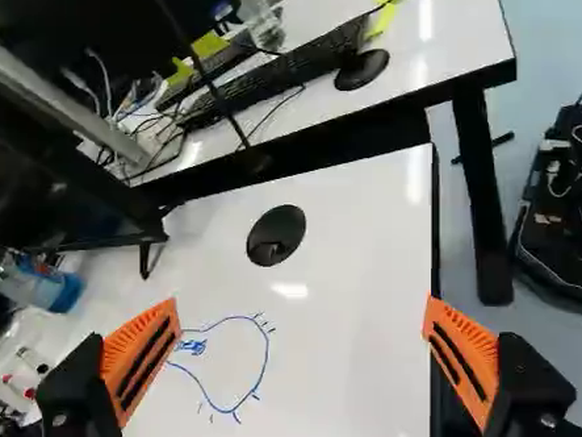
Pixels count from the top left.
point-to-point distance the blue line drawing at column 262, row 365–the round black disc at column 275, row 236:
14.9 centimeters
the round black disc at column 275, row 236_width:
8.9 centimeters
